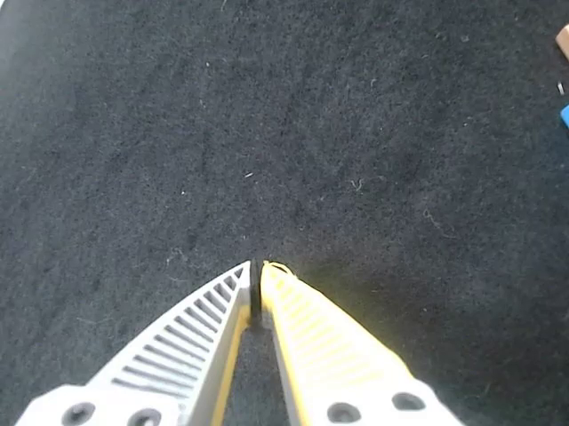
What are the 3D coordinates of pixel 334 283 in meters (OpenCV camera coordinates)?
(0.020, 0.026, 0.138)

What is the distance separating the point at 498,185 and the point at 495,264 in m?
0.03

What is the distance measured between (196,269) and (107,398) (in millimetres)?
78

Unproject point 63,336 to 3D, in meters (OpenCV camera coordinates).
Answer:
(-0.081, 0.049, 0.155)

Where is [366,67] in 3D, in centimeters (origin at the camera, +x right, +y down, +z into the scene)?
(3.4, -5.2, 14.9)

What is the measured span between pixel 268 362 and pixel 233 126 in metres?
0.09

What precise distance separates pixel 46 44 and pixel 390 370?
0.19 meters

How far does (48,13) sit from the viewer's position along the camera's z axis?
0.18 m

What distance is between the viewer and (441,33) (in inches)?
5.74

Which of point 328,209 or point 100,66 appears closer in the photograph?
point 328,209

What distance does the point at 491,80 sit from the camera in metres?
0.14

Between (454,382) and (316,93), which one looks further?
(316,93)

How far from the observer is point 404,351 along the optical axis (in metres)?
0.13

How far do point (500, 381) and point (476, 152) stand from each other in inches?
2.87

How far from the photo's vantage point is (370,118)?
146 mm

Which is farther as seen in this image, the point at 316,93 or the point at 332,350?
the point at 316,93

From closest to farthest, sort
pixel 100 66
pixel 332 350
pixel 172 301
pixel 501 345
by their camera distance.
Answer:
pixel 332 350 < pixel 501 345 < pixel 172 301 < pixel 100 66

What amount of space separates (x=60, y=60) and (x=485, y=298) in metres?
0.19

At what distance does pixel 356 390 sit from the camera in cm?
7.6

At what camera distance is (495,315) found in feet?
0.42

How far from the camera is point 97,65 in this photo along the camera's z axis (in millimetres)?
173

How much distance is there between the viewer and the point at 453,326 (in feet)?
0.42

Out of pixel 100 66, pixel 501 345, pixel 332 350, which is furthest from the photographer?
pixel 100 66
